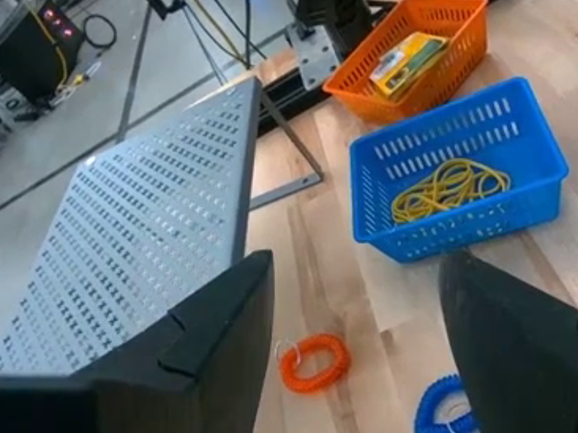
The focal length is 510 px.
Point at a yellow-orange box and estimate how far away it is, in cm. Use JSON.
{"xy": [401, 56], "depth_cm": 51.8}
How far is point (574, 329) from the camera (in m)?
0.070
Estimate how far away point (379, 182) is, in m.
0.457
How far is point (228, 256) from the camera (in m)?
0.311
